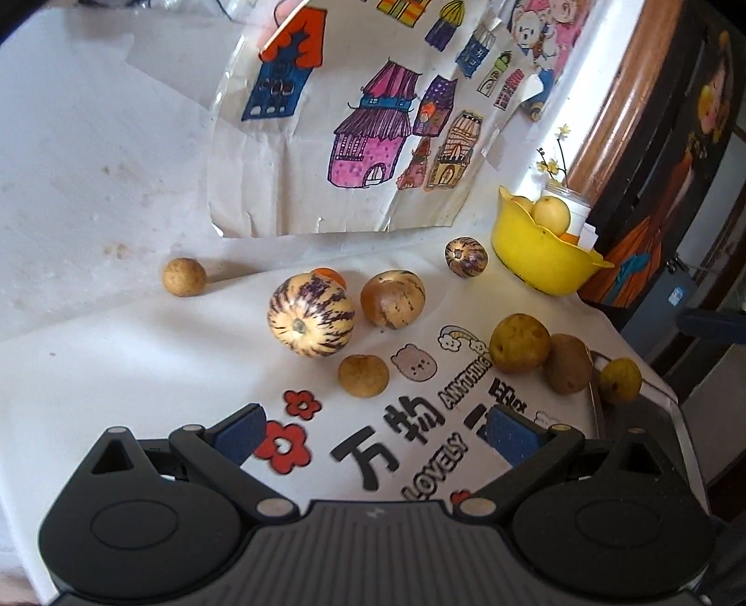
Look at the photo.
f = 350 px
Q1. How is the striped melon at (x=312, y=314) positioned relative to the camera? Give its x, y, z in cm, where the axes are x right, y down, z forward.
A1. (-3.5, -0.5, 18.8)

